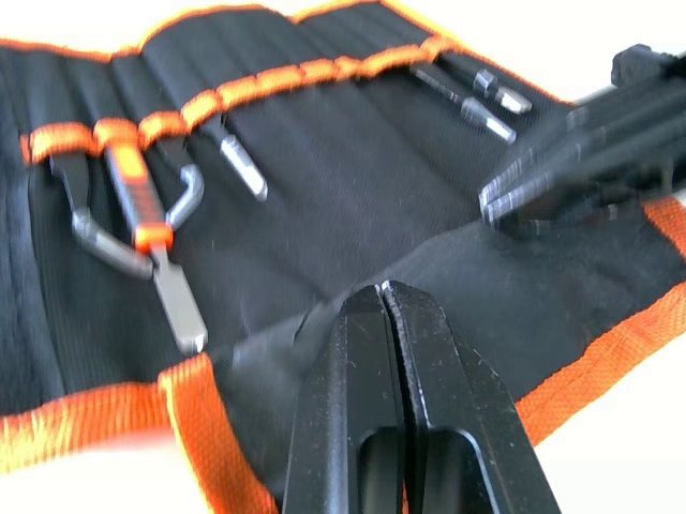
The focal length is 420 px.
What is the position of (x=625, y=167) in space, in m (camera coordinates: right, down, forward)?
(0.071, -0.022, 0.105)

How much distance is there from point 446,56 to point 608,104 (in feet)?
0.322

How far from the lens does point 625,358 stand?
10.3 cm

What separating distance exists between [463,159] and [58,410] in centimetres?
13.7

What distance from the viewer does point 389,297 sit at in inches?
3.59

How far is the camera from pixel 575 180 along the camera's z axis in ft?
0.354

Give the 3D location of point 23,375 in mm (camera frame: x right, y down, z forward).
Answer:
(-64, 24, 84)

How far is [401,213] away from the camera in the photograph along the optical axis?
0.420ft

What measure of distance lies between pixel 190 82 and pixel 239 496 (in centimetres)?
14.4

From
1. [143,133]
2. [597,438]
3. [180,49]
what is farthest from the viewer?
[180,49]

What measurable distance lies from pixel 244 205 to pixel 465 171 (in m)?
0.076

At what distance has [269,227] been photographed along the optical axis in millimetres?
125

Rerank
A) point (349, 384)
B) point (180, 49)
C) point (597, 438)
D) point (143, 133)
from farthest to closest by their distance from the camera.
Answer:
point (180, 49) → point (143, 133) → point (597, 438) → point (349, 384)

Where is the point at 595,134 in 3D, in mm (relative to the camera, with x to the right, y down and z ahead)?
(63, -30, 103)

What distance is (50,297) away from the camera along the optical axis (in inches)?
3.85

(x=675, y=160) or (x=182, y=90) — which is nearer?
(x=675, y=160)

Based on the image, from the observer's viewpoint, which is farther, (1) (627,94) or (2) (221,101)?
(2) (221,101)

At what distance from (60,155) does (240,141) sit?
0.055 metres

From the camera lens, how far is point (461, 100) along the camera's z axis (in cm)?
17.0

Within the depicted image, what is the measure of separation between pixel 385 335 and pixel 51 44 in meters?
0.189

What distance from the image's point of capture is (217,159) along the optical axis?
0.460 feet

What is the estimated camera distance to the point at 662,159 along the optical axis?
103mm

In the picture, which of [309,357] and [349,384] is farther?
[309,357]
